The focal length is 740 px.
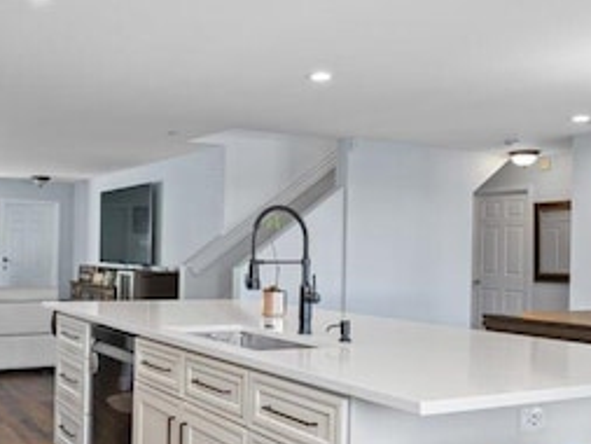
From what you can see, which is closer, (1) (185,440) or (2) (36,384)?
(1) (185,440)

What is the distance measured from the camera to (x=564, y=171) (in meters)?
9.21

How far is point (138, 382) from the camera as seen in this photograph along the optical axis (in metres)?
3.07

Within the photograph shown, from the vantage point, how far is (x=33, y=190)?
12.3 m

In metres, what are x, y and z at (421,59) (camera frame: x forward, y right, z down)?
(4.40, 0.69, -0.92)

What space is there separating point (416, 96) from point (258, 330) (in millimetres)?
2821

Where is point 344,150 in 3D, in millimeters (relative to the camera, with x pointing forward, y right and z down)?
(7505, 447, -694)

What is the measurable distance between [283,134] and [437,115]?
1.62 metres

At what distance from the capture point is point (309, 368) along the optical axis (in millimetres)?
2098

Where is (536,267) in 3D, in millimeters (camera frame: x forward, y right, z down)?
(9321, 2803, 564)

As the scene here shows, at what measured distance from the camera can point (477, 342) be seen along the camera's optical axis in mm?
2882

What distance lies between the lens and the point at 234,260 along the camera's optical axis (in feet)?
27.6

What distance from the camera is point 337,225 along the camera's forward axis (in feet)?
24.5

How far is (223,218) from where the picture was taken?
341 inches

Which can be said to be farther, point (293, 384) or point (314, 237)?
point (314, 237)

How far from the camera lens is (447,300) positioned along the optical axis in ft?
26.8

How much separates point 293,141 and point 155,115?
2932 mm

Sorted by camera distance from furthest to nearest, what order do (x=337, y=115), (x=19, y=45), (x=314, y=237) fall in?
1. (x=314, y=237)
2. (x=337, y=115)
3. (x=19, y=45)

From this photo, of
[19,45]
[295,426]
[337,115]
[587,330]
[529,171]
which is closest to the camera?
[295,426]

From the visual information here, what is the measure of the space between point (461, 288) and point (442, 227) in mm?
716

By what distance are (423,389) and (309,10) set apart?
2165mm

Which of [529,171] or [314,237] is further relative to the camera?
[529,171]

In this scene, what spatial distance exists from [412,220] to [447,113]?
2.03 m
